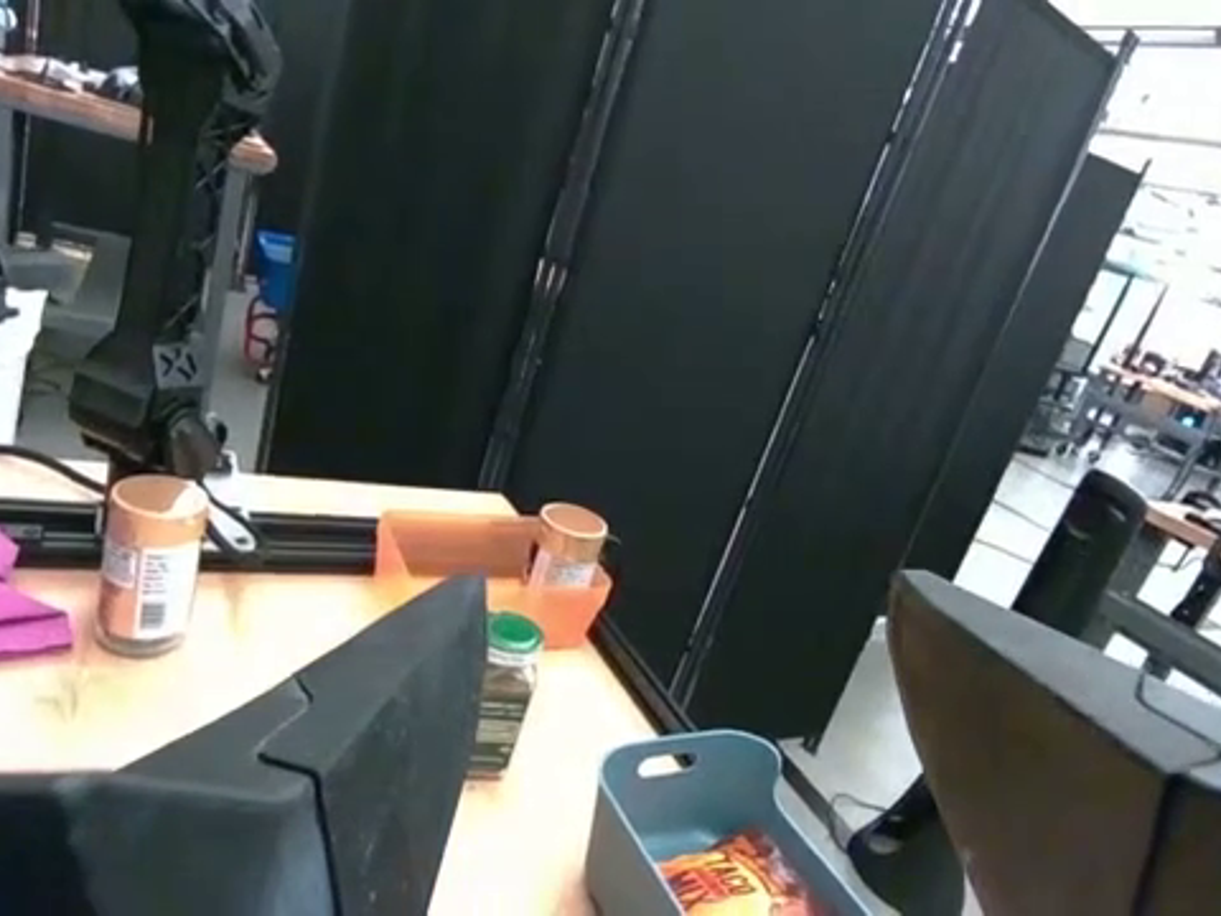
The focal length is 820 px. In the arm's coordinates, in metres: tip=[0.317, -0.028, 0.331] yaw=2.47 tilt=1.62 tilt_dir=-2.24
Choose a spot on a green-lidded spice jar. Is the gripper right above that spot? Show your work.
Green-lidded spice jar: at (512, 632)
Where the gripper would land: below the picture
Gap right in the picture ≈ -0.015 m
Gap up in the picture ≈ 0.369 m
Picture right, in the arm's axes = (cos(yaw), sin(yaw)) = (cos(2.47), sin(2.47)) = (-0.783, 0.622)
Picture up, in the arm's axes = (-sin(yaw), cos(yaw)) = (-0.622, -0.783)
Move = gap right × picture right + gap up × picture up = -0.015 × (-0.783, 0.622) + 0.369 × (-0.622, -0.783) = (-0.218, -0.298) m
Target = tip + move = (0.317, -0.028) + (-0.218, -0.298) = (0.099, -0.326) m
Distance to move = √((-0.218)² + (-0.298)²) = 0.369 m
Lined up (within 0.02 m)? 0.369 ≥ 0.02, so no
